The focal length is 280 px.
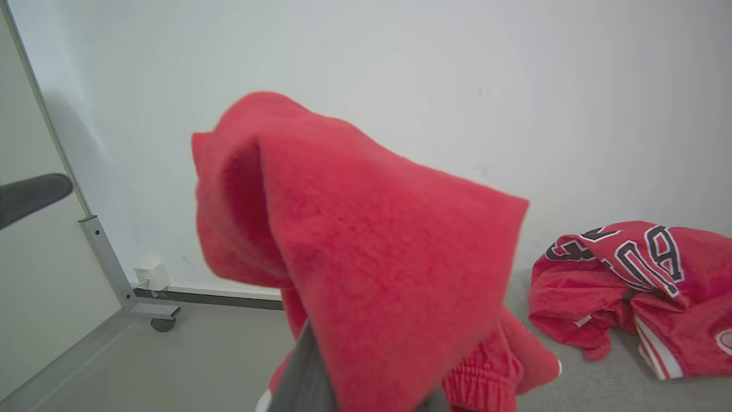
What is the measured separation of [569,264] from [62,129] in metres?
1.305

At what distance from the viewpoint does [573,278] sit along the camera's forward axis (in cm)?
29.6

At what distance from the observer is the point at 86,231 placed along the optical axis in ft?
2.417

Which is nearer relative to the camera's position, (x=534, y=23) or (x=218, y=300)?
(x=534, y=23)

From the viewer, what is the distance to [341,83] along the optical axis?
0.588m

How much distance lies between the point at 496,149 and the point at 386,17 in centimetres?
33.5

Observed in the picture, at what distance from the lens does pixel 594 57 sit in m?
0.471

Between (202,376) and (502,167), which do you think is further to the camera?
(202,376)

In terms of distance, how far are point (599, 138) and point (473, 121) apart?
23.9 centimetres

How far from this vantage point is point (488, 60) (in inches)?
20.17

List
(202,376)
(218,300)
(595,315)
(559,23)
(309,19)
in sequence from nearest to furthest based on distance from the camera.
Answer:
(595,315) < (559,23) < (309,19) < (202,376) < (218,300)

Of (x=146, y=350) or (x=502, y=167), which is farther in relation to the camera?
(x=146, y=350)

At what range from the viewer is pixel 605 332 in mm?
277

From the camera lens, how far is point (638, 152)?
515 mm

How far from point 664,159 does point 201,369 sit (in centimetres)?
114.6

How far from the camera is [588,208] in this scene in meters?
0.580

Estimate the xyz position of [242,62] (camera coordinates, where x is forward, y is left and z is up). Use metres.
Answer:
(0.612, 0.271, 0.370)

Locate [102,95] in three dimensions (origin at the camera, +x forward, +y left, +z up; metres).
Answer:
(0.723, 0.710, 0.363)

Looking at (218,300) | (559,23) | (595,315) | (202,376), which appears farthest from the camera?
(218,300)

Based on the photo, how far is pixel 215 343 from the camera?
0.804 metres

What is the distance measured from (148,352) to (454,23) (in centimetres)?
111.3

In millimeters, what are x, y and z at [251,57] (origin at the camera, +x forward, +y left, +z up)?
(604, 248, 376)

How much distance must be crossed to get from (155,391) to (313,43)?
0.893m
